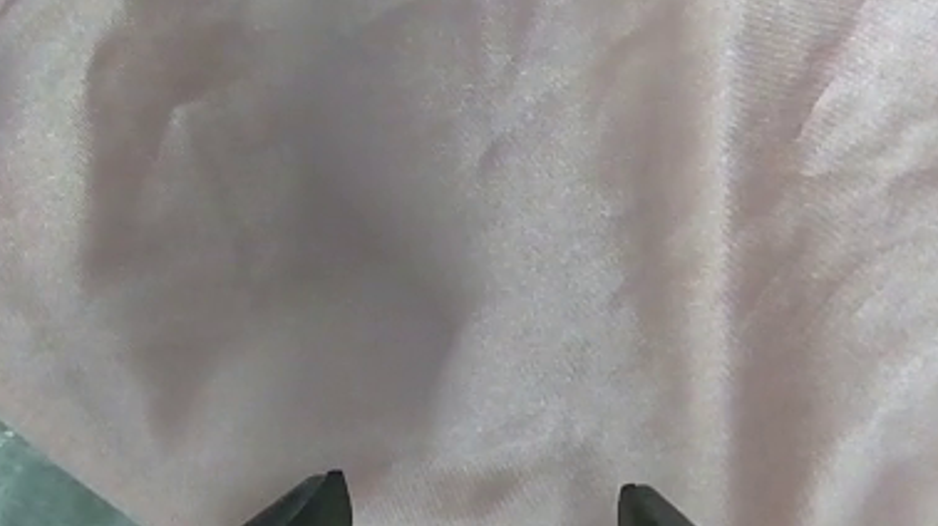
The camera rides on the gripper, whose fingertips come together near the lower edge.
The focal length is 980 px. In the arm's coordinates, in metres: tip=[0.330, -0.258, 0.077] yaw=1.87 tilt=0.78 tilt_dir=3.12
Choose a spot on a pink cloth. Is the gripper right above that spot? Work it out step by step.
Pink cloth: pixel (502, 152)
Spot straight below the gripper: (405, 427)
Offset right in the picture ≈ 0.021 m
Offset up in the picture ≈ 0.057 m
Picture right, in the arm's axes = (cos(yaw), sin(yaw)) = (cos(1.87), sin(1.87)) = (-0.295, 0.956)
Picture up, in the arm's axes = (-sin(yaw), cos(yaw)) = (-0.956, -0.295)
Move = offset right · picture right + offset up · picture up = 0.021 · (-0.295, 0.956) + 0.057 · (-0.956, -0.295) = (-0.061, 0.003) m
New position = tip + move = (0.330, -0.258) + (-0.061, 0.003) = (0.269, -0.255) m
Length of the move = √((-0.061)² + 0.003²) = 0.061 m
Lined up (within 0.02 m)? 0.061 ≥ 0.02, so no
